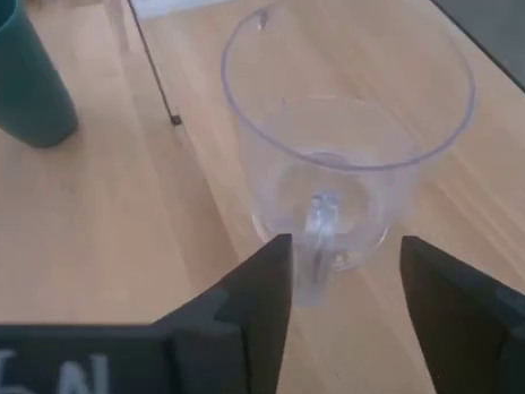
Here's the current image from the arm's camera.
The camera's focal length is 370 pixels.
<question>Determine if the teal-green cup located at [6, 82] is positioned left of the end effector. Answer in JSON.</question>
<answer>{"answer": true}</answer>
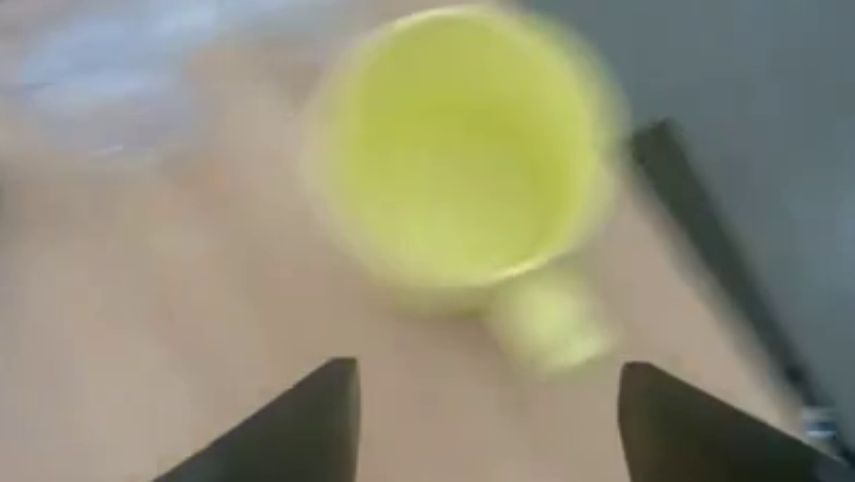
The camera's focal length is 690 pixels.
<question>Determine if the handle located at [552, 336] is positioned left of the end effector. Answer in JSON.</question>
<answer>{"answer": false}</answer>
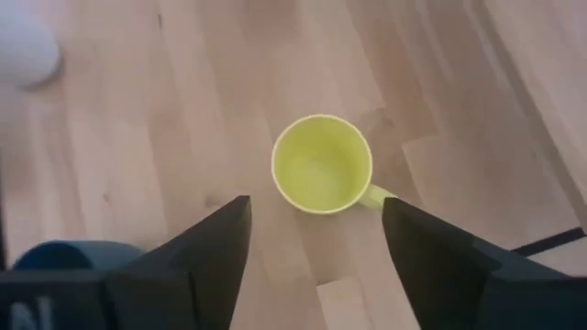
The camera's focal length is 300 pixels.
<question>Determine if the handle located at [376, 193] is positioned left of the end effector. Answer in JSON.</question>
<answer>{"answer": false}</answer>
